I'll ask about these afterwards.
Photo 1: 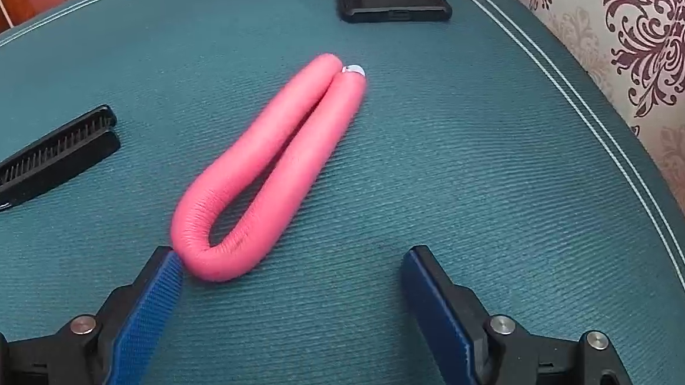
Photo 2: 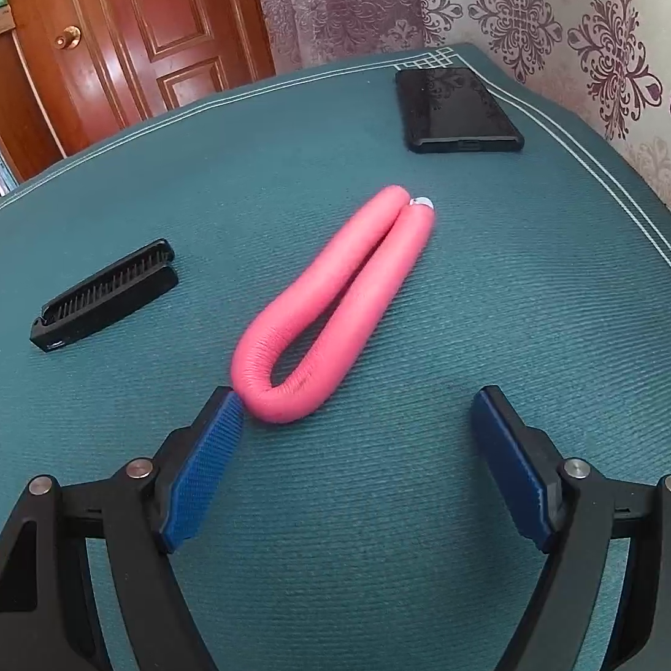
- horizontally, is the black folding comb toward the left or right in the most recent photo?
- Left.
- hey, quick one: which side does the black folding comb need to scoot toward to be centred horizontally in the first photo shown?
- Right.
